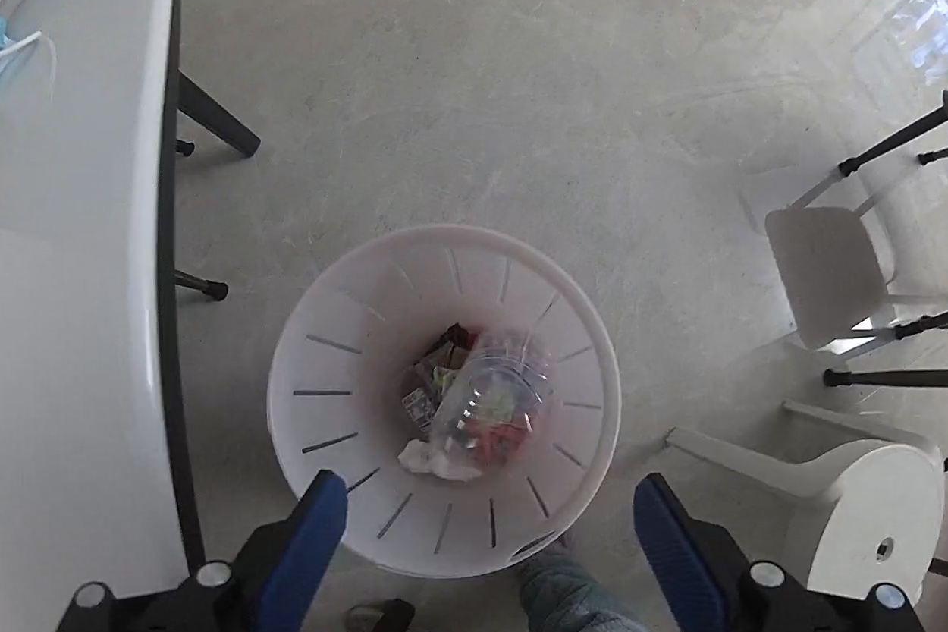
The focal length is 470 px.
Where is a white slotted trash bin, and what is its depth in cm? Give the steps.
Pixel: (316, 359)
Edges: (323, 272), (570, 527)
Size in pixels = sqrt((570 - 323)**2 + (527 - 272)**2) = 355 px
True size ~ 25.3 cm
Depth = focal length * true size / size in pixels = 470 * 25.3 / 355 = 33.5 cm
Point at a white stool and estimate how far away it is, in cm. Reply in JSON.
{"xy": [870, 503], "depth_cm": 40.2}
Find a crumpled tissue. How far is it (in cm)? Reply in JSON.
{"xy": [434, 461], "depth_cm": 48.1}
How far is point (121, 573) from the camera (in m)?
0.096
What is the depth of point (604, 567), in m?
0.828
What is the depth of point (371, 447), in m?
0.444
